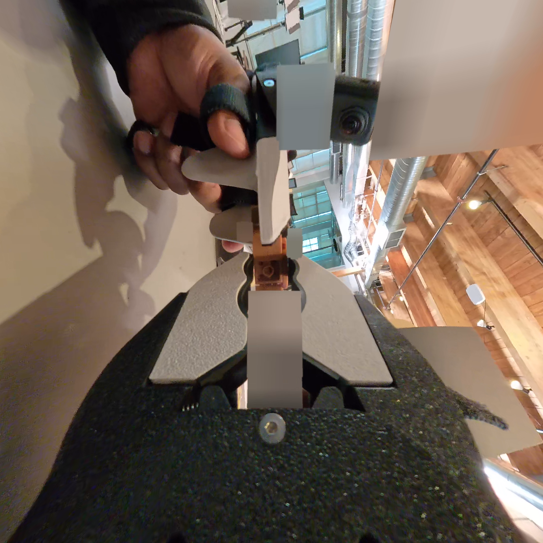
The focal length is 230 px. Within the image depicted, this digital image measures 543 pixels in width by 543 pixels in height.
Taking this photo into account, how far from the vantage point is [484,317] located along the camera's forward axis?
3513 millimetres

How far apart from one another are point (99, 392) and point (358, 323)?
8.0 centimetres

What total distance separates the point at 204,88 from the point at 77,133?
83 mm

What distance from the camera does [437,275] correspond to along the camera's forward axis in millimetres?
4426

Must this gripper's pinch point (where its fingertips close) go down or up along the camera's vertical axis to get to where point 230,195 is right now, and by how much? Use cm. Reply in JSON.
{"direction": "up", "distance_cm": 5.2}

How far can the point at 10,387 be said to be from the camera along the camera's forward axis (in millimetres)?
84

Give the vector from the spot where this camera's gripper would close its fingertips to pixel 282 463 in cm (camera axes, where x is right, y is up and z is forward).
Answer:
(0.2, -4.7, -10.0)

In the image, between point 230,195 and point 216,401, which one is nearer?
point 216,401

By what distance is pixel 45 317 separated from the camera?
0.10 m

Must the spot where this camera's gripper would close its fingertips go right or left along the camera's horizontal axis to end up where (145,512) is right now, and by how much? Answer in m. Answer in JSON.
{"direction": "left", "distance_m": 0.021}

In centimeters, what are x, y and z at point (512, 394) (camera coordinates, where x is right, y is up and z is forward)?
(61.9, -31.6, 58.7)

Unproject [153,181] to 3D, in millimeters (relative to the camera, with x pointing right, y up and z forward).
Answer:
(-95, 73, 184)

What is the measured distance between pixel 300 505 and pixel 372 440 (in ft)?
0.06

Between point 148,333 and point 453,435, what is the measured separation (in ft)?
0.29

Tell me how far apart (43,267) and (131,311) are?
0.174ft

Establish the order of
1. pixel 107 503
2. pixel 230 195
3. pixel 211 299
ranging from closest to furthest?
1. pixel 107 503
2. pixel 211 299
3. pixel 230 195

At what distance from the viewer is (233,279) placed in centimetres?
10.2

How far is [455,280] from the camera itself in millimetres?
4103

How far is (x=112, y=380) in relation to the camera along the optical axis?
0.203 ft

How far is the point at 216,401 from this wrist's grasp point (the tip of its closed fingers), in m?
0.10

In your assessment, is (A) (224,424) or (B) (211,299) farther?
(B) (211,299)

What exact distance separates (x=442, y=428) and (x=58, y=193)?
182mm

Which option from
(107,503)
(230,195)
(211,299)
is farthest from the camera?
(230,195)

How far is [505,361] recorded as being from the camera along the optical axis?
10.956ft

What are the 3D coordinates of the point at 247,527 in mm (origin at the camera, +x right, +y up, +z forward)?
(-4, -42, 38)

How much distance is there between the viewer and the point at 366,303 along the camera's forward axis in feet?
0.30
